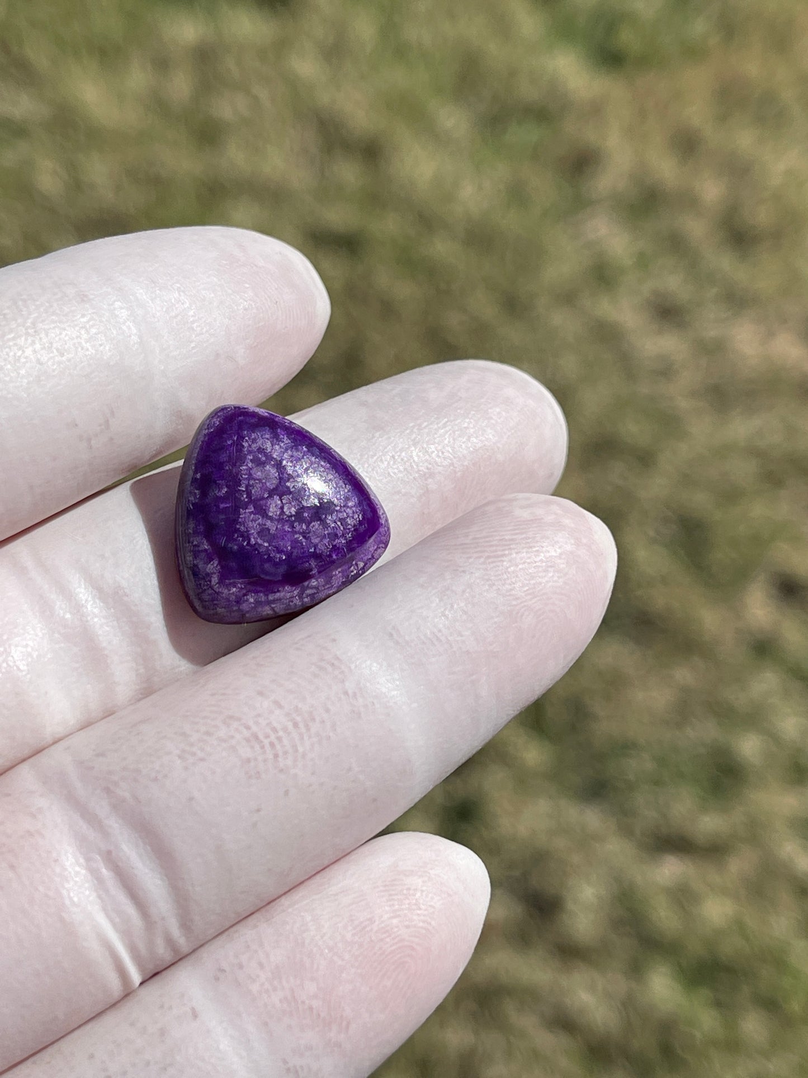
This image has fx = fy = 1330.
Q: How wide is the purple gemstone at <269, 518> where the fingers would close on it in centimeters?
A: 1.8 cm
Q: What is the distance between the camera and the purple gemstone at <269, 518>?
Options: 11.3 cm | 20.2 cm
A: 11.3 cm
